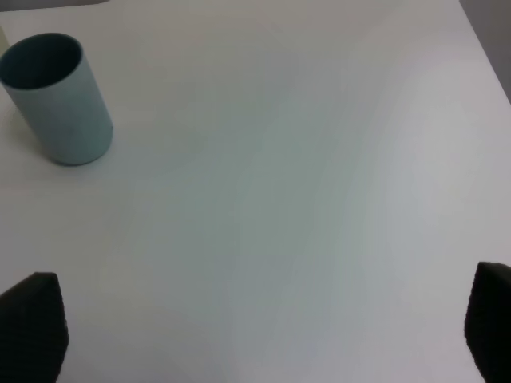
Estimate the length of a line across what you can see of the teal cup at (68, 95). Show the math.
Actual span: about 6.4 cm
Opposite edges: (22, 115), (96, 84)
Span in pixels = sqrt((96 - 22)^2 + (115 - 84)^2) = 80 px
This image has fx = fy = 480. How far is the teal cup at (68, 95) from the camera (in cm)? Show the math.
Distance from the camera = focal length * actual span / span in pixels = 480 * 6.4 / 80 = 38.4 cm
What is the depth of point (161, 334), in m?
0.345
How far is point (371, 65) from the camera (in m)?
0.507
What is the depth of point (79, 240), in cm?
39.4
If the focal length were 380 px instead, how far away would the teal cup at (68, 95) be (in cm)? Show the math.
Distance from the camera = focal length * actual span / span in pixels = 380 * 6.4 / 80 = 30.4 cm
